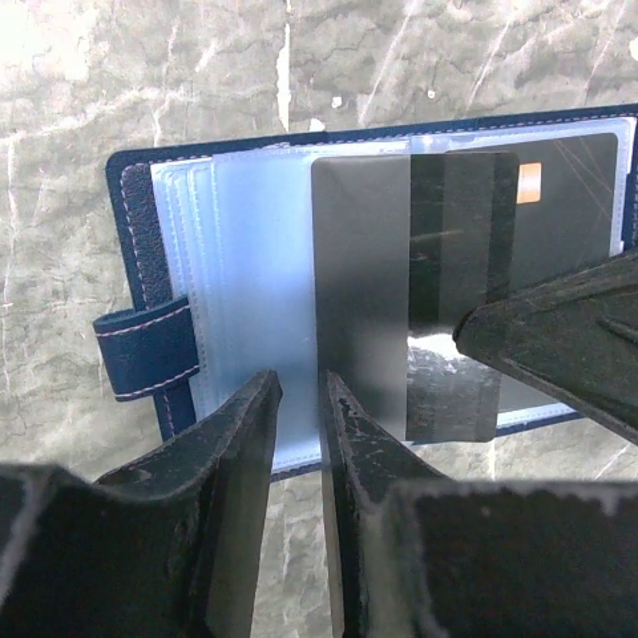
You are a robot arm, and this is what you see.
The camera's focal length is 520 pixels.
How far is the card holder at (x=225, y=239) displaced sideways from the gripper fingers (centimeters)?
2.6 centimeters to the left.

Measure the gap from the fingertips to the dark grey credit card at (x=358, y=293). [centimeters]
3.0 centimeters.

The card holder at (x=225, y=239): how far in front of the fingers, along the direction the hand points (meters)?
0.025 meters.

